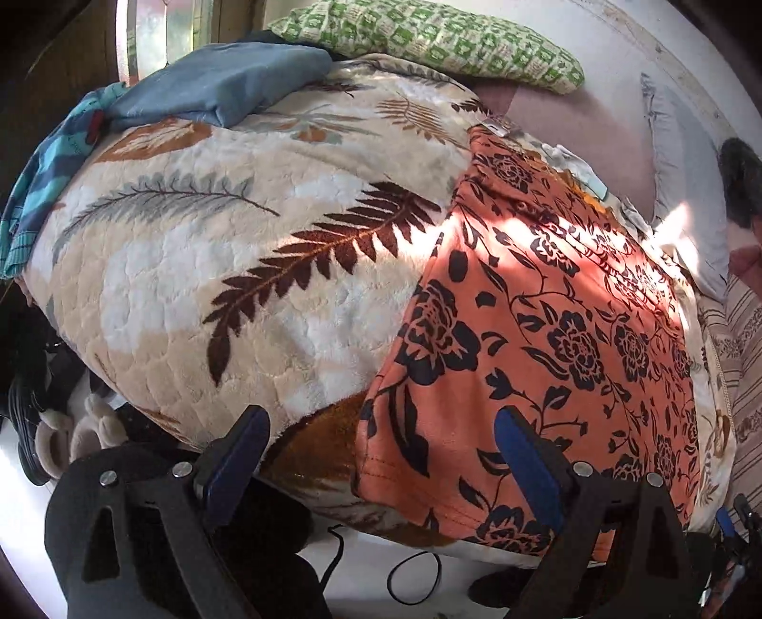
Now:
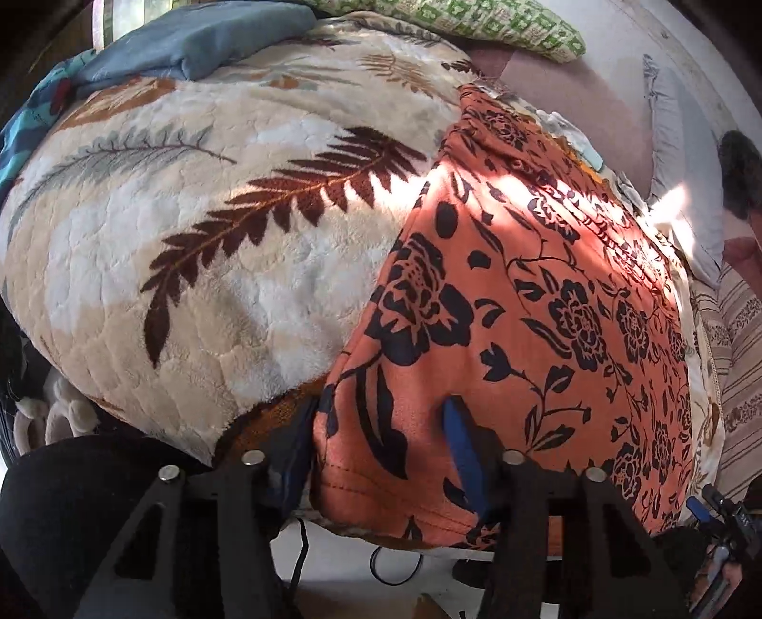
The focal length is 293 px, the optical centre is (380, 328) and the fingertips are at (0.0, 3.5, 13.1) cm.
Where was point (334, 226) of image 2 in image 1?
[366, 274]
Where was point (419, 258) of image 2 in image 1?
[436, 301]
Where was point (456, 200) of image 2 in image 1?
[466, 247]
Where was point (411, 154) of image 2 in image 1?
[427, 205]
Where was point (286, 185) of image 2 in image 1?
[325, 237]
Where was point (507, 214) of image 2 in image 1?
[511, 256]
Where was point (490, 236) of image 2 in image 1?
[496, 277]
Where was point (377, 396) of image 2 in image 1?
[404, 409]
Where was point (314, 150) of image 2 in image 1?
[345, 204]
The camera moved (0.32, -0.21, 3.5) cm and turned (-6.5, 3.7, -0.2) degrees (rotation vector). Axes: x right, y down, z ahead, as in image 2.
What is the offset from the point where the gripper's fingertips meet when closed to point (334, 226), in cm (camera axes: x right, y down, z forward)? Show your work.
Match in image 1: (366, 274)
Lens distortion: too large to triangulate
Depth: about 14.9 cm
Right of the camera: about -2.5 cm
Down from the camera: about -5.4 cm
From the fingertips = (right, down, depth) - fingertips = (-2.5, -5.4, 14.9) - (0.0, 3.5, 13.1) = (-2.5, -8.9, 1.8) cm
Between the fingers? no
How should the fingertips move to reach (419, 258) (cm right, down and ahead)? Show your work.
Match in image 1: (436, 301)
Lens distortion: small
With the camera's turn undone = (436, 301) rotated by (6.5, -3.7, 0.2) degrees = (418, 268)
Shift in y = 268 - 258 = 10 px
Pixels from centre = 268 - 328 = -60 px
Depth = (focal length * move down - pixels from centre * move ahead) / shift = (293 * (-0.21) - (-60) * 3.5) / 10 = (-61.53 - (-210)) / 10 = 148.47 / 10 = 14.8 cm
Right of the camera = (x - centre x) * depth / focal length = (419 - 380) * 14.8 / 293 = 2.0 cm
Down from the camera = (y - centre y) * depth / focal length = (258 - 328) * 14.8 / 293 = -3.5 cm
From the fingertips = (right, down, depth) - fingertips = (2.0, -3.5, 14.8) - (0.0, 3.5, 13.1) = (2.0, -7.0, 1.7) cm
Between the fingers? no
